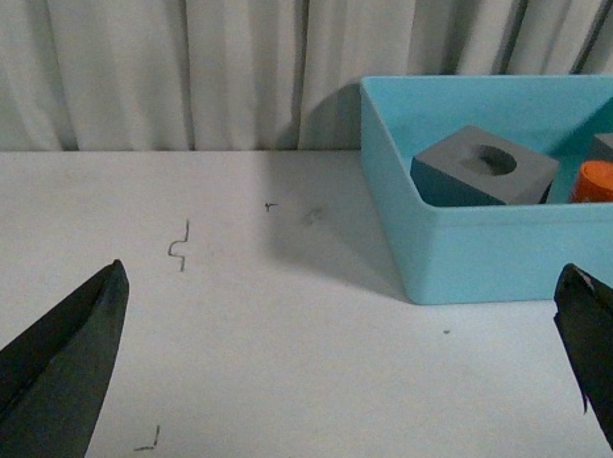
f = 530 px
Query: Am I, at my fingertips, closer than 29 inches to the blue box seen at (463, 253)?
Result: yep
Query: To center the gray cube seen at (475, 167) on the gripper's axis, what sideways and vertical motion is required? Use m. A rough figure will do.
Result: right 0.16 meters; down 0.17 meters
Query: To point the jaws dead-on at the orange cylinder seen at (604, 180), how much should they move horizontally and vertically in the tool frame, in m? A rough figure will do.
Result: right 0.26 meters; down 0.17 meters
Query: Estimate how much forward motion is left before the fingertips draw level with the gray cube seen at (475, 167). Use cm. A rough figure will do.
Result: roughly 31 centimeters
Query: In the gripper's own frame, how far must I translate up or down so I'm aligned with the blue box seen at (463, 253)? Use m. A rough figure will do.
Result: down 0.18 meters
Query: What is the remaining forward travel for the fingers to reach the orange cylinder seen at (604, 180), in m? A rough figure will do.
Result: roughly 0.30 meters
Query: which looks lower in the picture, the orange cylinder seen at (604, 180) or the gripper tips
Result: the gripper tips
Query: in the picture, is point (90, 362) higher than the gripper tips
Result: nope
